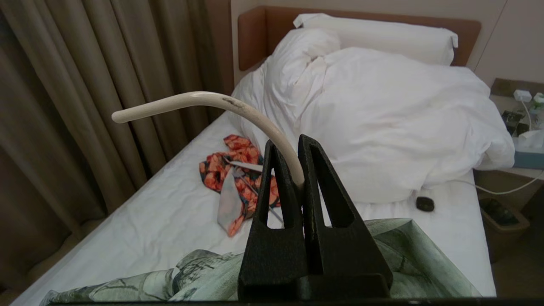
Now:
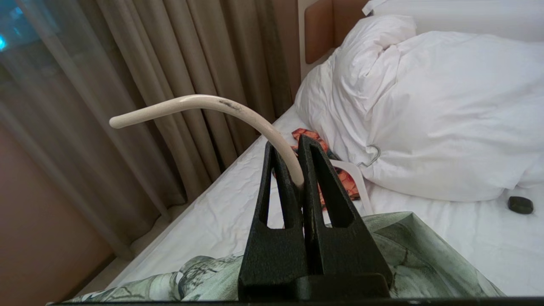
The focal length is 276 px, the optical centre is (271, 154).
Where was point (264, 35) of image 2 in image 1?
[196, 38]
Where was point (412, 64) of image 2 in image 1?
[336, 75]
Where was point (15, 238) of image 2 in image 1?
out of view
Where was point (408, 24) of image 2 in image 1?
[333, 39]
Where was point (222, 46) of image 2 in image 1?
[149, 46]
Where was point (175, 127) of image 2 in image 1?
[92, 131]
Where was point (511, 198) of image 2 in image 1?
[418, 198]
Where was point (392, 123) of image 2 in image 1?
[319, 130]
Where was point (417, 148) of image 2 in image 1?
[341, 154]
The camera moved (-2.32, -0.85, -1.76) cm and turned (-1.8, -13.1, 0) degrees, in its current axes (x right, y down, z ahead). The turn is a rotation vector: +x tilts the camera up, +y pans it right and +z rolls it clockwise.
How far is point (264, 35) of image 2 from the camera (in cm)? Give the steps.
In image 1: (196, 38)
Lens distortion: small
With the camera's turn undone = (196, 38) rotated by (1.8, 13.1, 0) degrees = (260, 32)
Disparity in x = 260 − 264 = -4 px, too small to triangulate
Depth by eye ≈ 188.6 cm
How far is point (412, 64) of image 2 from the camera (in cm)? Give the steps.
In image 1: (336, 75)
Lens distortion: small
With the camera's turn undone = (336, 75) rotated by (1.8, 13.1, 0) degrees = (409, 58)
Disparity in y = 58 − 64 = -6 px, too small to triangulate
Depth by eye ≈ 89.7 cm
